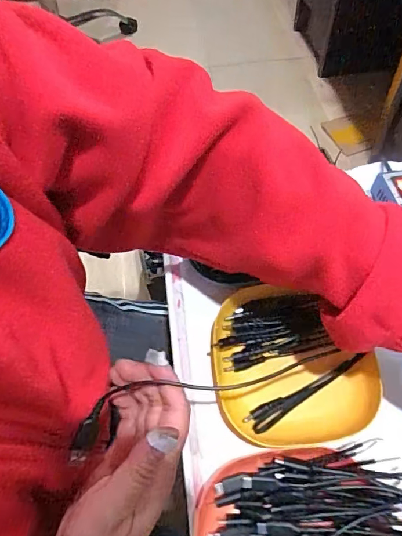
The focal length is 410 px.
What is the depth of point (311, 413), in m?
0.355
